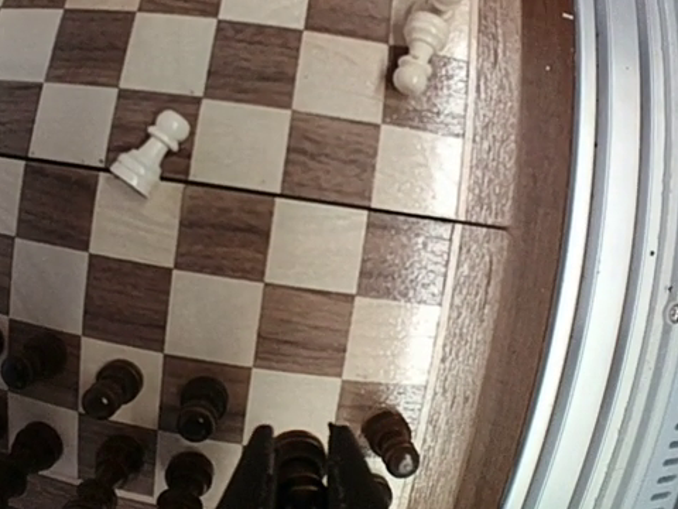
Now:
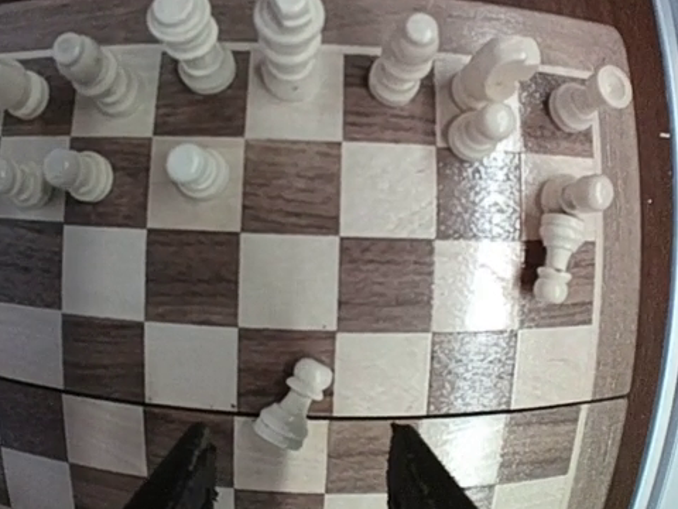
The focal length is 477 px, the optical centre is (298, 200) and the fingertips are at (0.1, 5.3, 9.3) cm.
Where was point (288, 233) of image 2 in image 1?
[175, 14]
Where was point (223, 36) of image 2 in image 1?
out of view
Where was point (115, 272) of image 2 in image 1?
[31, 43]
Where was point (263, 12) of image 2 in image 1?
out of view
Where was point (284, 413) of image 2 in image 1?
[139, 156]
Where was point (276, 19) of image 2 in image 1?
out of view
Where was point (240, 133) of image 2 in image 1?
out of view
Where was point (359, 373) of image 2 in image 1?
[218, 140]
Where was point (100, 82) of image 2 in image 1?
out of view
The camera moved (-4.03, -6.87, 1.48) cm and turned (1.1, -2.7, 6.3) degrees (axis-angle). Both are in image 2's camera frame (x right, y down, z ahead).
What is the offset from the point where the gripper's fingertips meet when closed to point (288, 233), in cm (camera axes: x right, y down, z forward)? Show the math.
In image 1: (175, 14)
Lens distortion: too large to triangulate
Estimated depth ≈ 14.6 cm
Right of the camera = (x − centre x) × depth ÷ focal length = (288 − 298) × 14.6 ÷ 477 = -0.3 cm
Down from the camera = (y − centre y) × depth ÷ focal length = (233 − 200) × 14.6 ÷ 477 = 1.0 cm
Offset = (right, down, depth) − fingertips = (-0.3, 1.0, 14.6) − (0.1, 5.3, 9.3) = (-0.4, -4.3, 5.3) cm
Between the fingers? no
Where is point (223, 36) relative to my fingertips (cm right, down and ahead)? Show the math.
In image 1: out of view, so can't triangulate
Estimated depth ≈ 15.2 cm
Right of the camera ≈ -2.5 cm
Down from the camera ≈ -5.5 cm
Offset = (right, down, depth) − fingertips = (-2.5, -5.5, 15.2) − (0.1, 5.3, 9.3) = (-2.6, -10.8, 5.9) cm
Between the fingers? no
